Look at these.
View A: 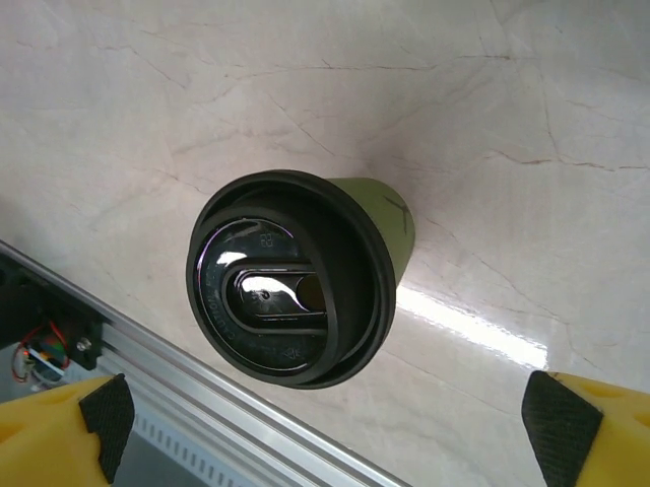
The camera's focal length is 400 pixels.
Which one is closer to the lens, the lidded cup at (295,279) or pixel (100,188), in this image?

That would be the lidded cup at (295,279).

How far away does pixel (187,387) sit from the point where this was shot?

Pixel (187,387) sits about 365 millimetres away.

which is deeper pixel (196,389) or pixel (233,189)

That would be pixel (196,389).

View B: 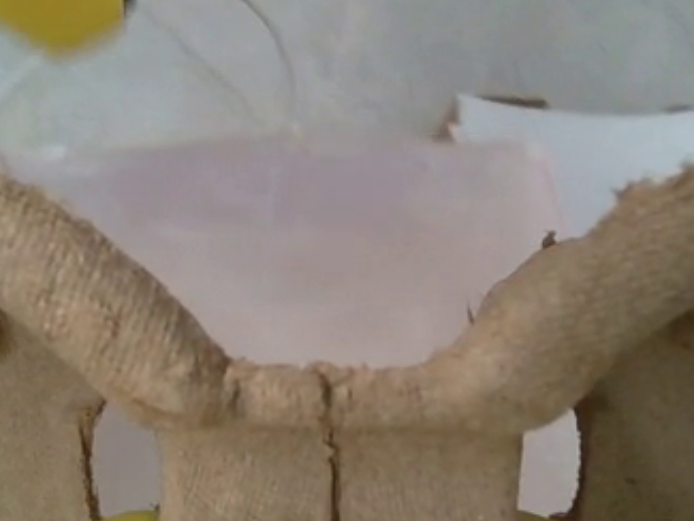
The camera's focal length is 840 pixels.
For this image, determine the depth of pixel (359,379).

Somewhere near 62 millimetres.

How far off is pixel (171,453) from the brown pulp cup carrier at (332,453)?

Approximately 13 millimetres.

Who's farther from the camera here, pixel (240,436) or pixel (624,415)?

Pixel (624,415), I'd say.

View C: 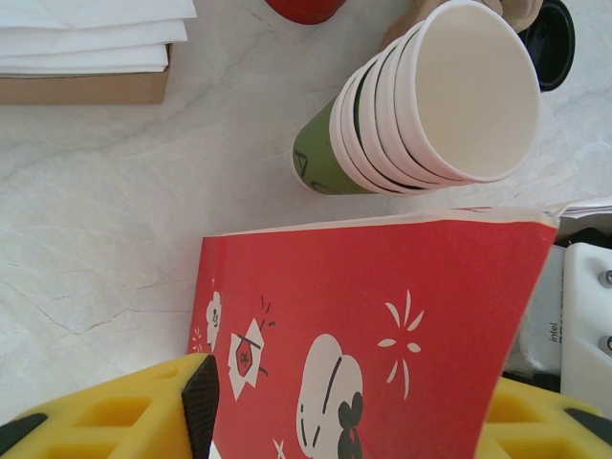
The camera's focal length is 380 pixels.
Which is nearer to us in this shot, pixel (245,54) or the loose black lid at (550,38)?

It looks like pixel (245,54) is nearer.

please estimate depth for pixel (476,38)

Its depth is about 193 millimetres.

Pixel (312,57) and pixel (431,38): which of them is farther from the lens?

Farther: pixel (312,57)

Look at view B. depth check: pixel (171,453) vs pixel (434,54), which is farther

Looks like pixel (434,54).

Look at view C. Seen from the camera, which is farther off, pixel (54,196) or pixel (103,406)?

Pixel (54,196) is farther.

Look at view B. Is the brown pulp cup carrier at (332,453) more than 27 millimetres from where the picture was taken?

yes

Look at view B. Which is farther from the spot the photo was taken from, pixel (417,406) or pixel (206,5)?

My answer is pixel (206,5).

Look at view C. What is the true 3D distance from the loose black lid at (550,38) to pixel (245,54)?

The distance is about 331 millimetres.

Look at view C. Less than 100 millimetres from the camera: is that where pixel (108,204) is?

no

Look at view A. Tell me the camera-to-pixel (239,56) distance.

The depth is 260 millimetres.

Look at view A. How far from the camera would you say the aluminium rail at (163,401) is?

The camera is 386 millimetres from the aluminium rail at (163,401).

